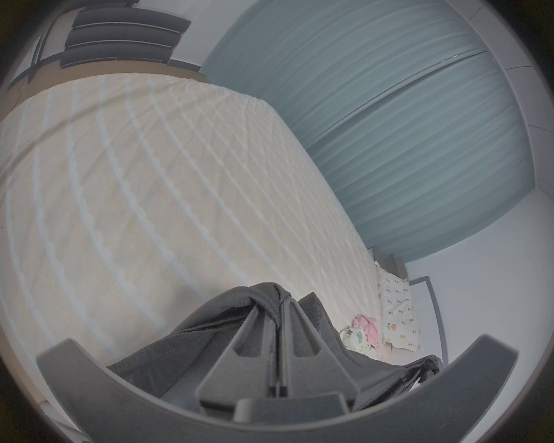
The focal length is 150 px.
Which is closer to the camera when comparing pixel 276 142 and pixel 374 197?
pixel 276 142

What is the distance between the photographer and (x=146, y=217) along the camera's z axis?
0.19 metres

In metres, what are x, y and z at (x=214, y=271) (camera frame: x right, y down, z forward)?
(-0.108, 0.088, 0.244)

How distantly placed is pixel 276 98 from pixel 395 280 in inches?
77.99

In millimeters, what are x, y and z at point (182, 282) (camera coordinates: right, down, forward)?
(-144, 94, 197)

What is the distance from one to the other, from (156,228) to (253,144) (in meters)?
0.45

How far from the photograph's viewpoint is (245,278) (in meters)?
0.28

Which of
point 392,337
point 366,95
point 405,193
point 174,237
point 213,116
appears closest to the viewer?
point 174,237

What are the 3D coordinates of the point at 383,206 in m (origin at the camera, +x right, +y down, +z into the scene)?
(0.999, -0.138, 1.217)

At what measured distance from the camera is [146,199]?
200mm

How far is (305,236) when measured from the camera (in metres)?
0.51

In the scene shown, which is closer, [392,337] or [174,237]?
[174,237]

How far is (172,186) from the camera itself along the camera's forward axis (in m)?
0.24

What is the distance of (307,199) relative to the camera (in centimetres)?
64.7

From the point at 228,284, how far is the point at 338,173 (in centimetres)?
132.3

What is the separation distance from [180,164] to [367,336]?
819mm

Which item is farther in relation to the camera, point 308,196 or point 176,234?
point 308,196

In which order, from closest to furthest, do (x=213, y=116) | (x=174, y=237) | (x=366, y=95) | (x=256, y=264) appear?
(x=174, y=237), (x=256, y=264), (x=213, y=116), (x=366, y=95)

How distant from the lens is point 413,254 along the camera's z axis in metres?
1.28

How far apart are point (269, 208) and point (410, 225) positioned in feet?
5.05

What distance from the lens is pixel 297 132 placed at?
4.088 ft

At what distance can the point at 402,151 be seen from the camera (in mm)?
942

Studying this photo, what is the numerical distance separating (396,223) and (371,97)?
1155mm
